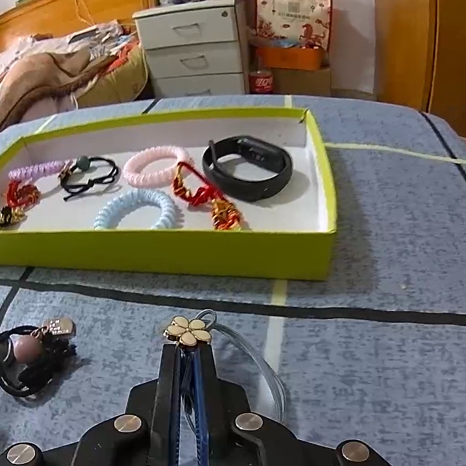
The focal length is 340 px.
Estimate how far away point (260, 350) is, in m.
0.14
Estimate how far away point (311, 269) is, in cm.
15.8
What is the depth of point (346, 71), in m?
1.35
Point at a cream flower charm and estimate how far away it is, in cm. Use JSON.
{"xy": [184, 331], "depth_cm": 12.6}
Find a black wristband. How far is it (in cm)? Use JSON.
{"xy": [261, 153], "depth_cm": 22.9}
